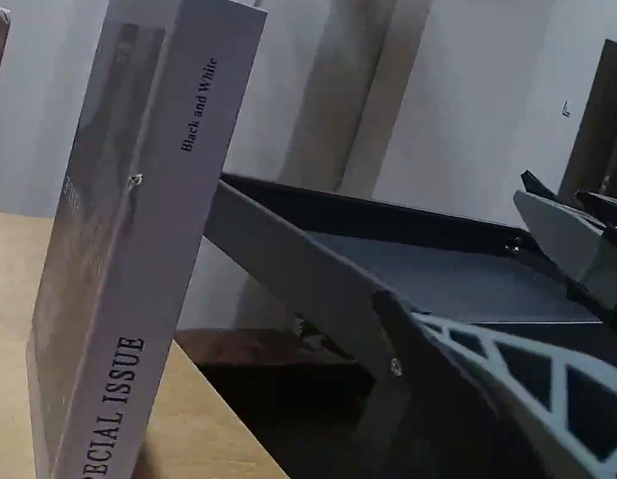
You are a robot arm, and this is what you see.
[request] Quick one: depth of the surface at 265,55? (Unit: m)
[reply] 2.063
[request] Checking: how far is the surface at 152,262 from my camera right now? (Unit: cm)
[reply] 25.8
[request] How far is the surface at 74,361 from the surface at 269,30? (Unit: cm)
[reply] 193.6
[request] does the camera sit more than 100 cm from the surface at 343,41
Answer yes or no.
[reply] yes
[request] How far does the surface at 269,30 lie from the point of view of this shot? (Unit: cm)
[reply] 203.5
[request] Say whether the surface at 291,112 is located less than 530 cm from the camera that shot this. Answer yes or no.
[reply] yes
